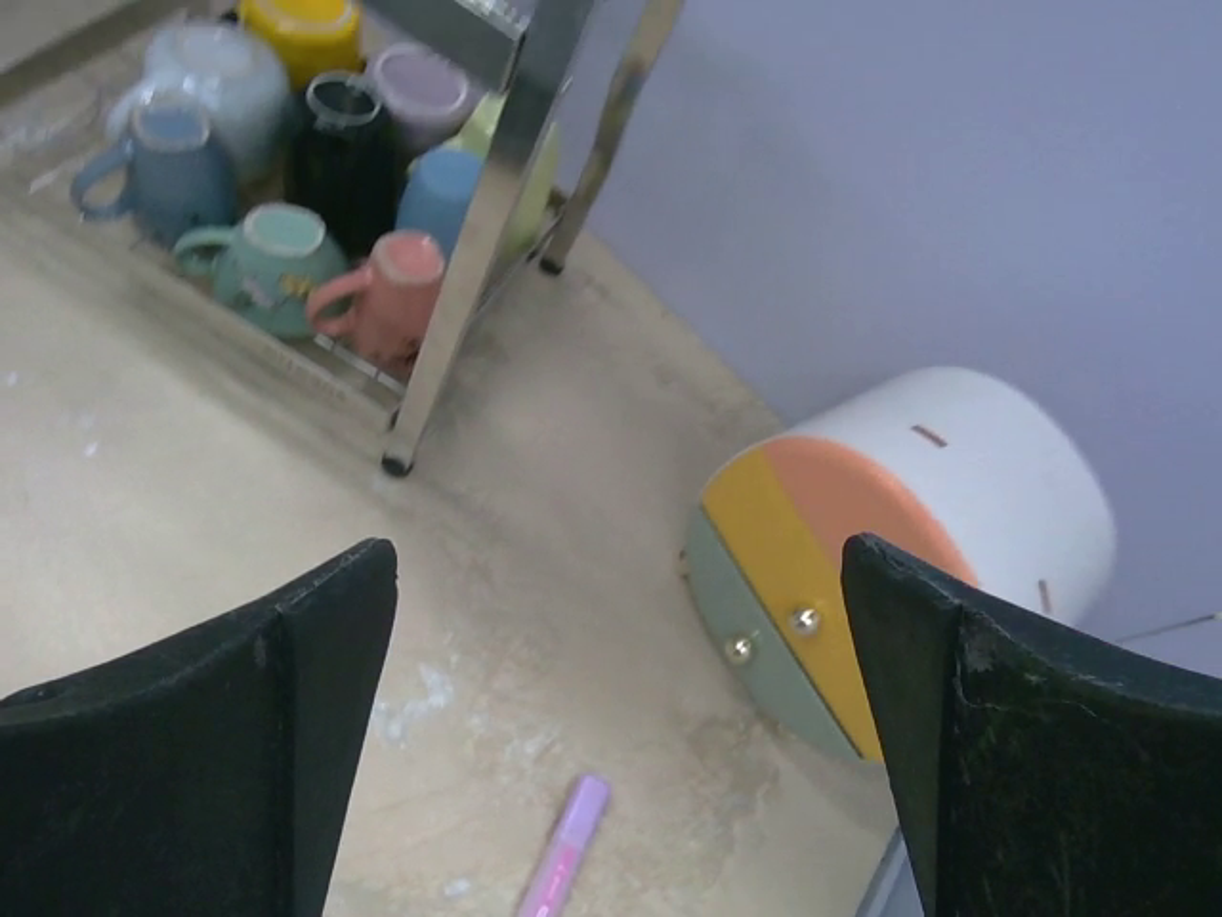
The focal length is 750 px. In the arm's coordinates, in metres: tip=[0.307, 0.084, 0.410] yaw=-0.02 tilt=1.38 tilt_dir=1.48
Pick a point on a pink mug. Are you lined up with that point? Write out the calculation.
Pink mug: pixel (392, 287)
Going straight down, the gripper lands at: (394, 759)
Gap right in the image ≈ -0.052 m
Gap up in the image ≈ 0.273 m
Image right, in the arm's axes = (cos(yaw), sin(yaw)) = (cos(-0.02), sin(-0.02)) = (1.000, -0.020)
Image up, in the arm's axes = (-sin(yaw), cos(yaw)) = (0.020, 1.000)
Move = gap right × image right + gap up × image up = -0.052 × (1.000, -0.020) + 0.273 × (0.020, 1.000) = (-0.047, 0.274) m
Target = tip + move = (0.307, 0.084) + (-0.047, 0.274) = (0.260, 0.358) m
Distance to move = √((-0.047)² + 0.274²) = 0.278 m
Lined up (within 0.02 m)? 0.278 ≥ 0.02, so no
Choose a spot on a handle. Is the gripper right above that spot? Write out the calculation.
Handle: pixel (354, 281)
Going straight down, the gripper lands at: (394, 759)
Gap right in the image ≈ -0.077 m
Gap up in the image ≈ 0.280 m
Image right, in the arm's axes = (cos(yaw), sin(yaw)) = (cos(-0.02), sin(-0.02)) = (1.000, -0.020)
Image up, in the arm's axes = (-sin(yaw), cos(yaw)) = (0.020, 1.000)
Move = gap right × image right + gap up × image up = -0.077 × (1.000, -0.020) + 0.280 × (0.020, 1.000) = (-0.071, 0.282) m
Target = tip + move = (0.307, 0.084) + (-0.071, 0.282) = (0.236, 0.366) m
Distance to move = √((-0.071)² + 0.282²) = 0.291 m
Lined up (within 0.02 m)? 0.291 ≥ 0.02, so no
